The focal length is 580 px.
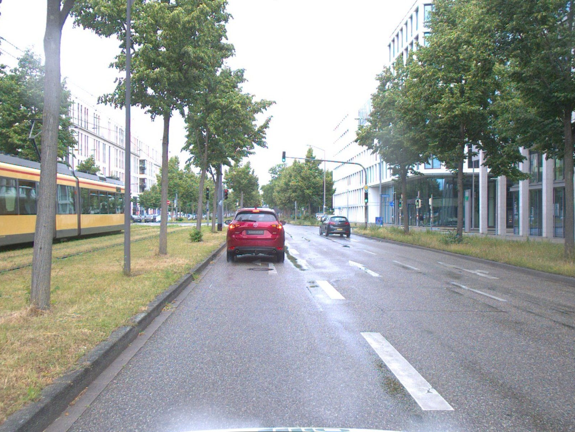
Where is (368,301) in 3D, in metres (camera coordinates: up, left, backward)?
(-1.42, -1.41, -10.12)

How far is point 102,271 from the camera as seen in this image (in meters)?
13.3

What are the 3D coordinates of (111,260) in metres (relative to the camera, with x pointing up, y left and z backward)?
(-1.23, 5.14, -16.80)

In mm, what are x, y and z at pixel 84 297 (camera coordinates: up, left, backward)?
(-1228, 3208, -9097)

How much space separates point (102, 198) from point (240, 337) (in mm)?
27013

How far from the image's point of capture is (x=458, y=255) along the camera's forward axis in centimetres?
2239

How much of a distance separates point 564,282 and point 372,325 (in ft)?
28.2

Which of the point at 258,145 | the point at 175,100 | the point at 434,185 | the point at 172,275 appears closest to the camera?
the point at 172,275

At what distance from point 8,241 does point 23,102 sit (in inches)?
710

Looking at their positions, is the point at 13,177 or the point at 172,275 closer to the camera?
the point at 172,275

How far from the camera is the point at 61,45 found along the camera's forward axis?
24.7 ft

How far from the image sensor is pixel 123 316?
7.39 meters

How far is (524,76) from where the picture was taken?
58.5 feet

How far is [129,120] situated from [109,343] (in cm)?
740

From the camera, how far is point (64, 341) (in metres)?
5.97

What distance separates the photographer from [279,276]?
14.1 meters

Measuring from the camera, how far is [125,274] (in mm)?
12370

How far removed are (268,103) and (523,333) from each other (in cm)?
2013

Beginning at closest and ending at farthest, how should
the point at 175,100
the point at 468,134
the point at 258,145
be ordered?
the point at 175,100, the point at 468,134, the point at 258,145

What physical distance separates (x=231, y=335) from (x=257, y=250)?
9985 millimetres

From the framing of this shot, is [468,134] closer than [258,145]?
Yes

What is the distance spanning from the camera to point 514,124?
18.5 meters
